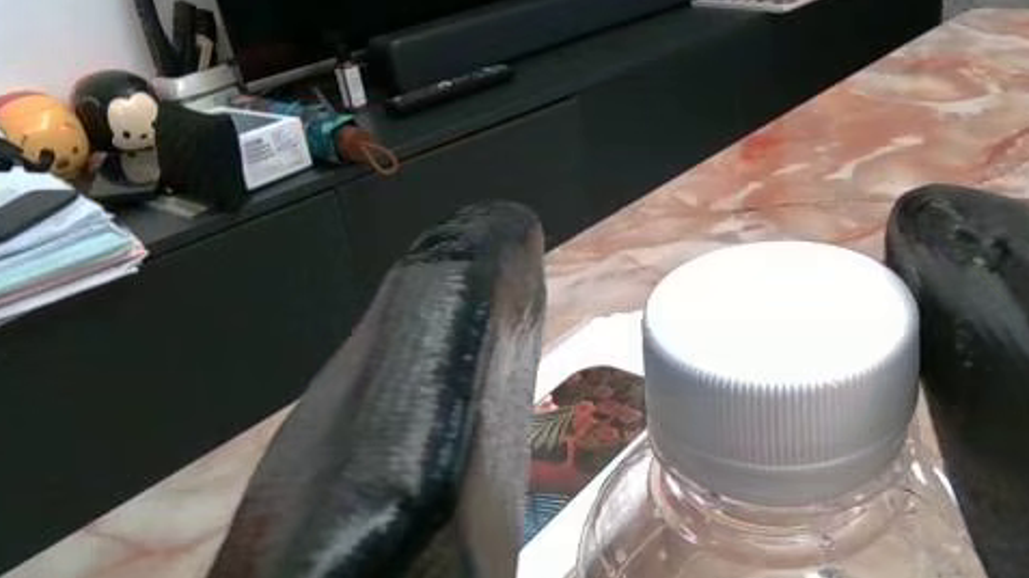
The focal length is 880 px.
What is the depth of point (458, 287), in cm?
7.8
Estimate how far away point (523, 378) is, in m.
0.090
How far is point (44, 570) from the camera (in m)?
0.270
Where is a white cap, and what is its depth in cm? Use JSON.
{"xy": [779, 343], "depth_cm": 8.0}
